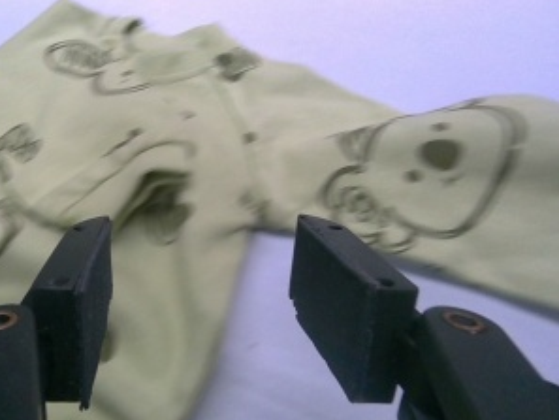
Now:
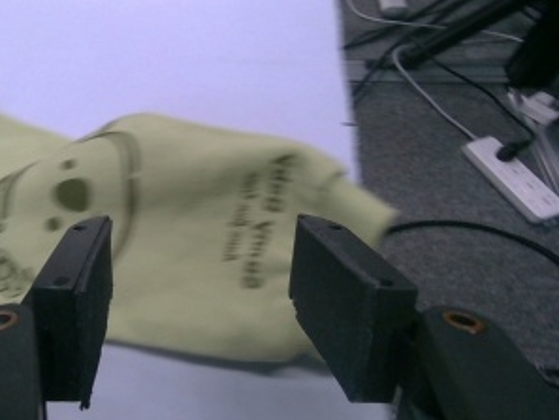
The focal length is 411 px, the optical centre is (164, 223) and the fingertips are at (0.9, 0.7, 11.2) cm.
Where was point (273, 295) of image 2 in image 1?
out of view
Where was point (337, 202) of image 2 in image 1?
out of view
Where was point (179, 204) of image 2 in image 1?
[554, 183]
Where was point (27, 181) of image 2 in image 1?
[391, 134]
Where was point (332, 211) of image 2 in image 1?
out of view
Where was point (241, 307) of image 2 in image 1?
out of view
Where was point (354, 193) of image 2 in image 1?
out of view
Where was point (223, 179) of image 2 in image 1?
out of view
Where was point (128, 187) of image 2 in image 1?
[506, 157]
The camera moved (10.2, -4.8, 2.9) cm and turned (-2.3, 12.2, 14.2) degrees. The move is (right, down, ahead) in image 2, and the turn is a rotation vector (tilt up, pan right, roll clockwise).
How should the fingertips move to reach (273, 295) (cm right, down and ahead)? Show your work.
Match in image 1: out of view, so can't triangulate
Depth ~ 14.5 cm
Right of the camera = (x - centre x) * depth / focal length = (273 - 164) * 14.5 / 411 = 3.8 cm
Down from the camera = (y - centre y) * depth / focal length = (295 - 223) * 14.5 / 411 = 2.5 cm
From the fingertips = (right, down, depth) - fingertips = (3.8, 2.5, 14.5) - (0.9, 0.7, 11.2) = (2.9, 1.8, 3.3) cm
Is that point where the fingertips would close? no
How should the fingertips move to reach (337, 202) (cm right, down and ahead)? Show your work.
Match in image 1: out of view, so can't triangulate
Depth ~ 13.2 cm
Right of the camera = (x - centre x) * depth / focal length = (337 - 164) * 13.2 / 411 = 5.6 cm
Down from the camera = (y - centre y) * depth / focal length = (202 - 223) * 13.2 / 411 = -0.7 cm
From the fingertips = (right, down, depth) - fingertips = (5.6, -0.7, 13.2) - (0.9, 0.7, 11.2) = (4.7, -1.4, 2.0) cm
Is that point where the fingertips would close? no
